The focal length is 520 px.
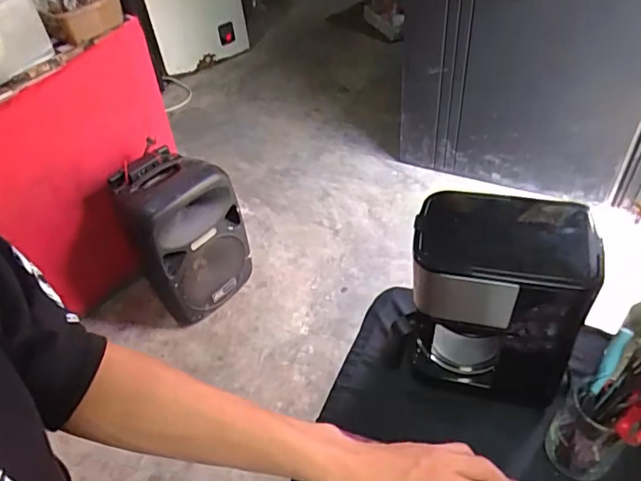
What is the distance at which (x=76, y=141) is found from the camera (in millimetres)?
1339

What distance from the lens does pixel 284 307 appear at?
163.0 cm

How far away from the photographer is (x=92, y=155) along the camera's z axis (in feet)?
4.449

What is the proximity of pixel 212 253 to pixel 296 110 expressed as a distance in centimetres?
87.9

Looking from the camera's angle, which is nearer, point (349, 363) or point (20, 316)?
point (20, 316)

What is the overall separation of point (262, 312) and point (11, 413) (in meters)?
1.356

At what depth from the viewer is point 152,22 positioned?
6.655 feet

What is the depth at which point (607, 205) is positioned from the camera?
73.46 inches

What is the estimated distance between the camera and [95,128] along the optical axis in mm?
1346

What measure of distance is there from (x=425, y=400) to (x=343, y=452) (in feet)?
1.114

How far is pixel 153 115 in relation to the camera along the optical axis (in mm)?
1385

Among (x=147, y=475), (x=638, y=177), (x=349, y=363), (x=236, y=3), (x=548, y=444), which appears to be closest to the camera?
(x=548, y=444)

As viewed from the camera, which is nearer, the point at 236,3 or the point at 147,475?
the point at 147,475

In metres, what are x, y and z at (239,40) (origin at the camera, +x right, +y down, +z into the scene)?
(-0.351, -0.865, 2.255)

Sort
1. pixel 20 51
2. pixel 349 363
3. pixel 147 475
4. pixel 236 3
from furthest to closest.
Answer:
pixel 236 3, pixel 147 475, pixel 20 51, pixel 349 363

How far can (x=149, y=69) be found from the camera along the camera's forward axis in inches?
52.50

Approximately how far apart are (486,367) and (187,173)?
0.960 meters

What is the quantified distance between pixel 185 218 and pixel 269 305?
1.342 feet

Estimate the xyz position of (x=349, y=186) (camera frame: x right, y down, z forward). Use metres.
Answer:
(0.110, -0.204, 1.966)

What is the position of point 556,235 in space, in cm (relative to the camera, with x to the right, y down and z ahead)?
(25.6, -0.5, 55.6)

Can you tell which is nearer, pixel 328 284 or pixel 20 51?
pixel 20 51

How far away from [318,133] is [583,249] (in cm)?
162.7

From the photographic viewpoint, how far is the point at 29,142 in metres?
1.298
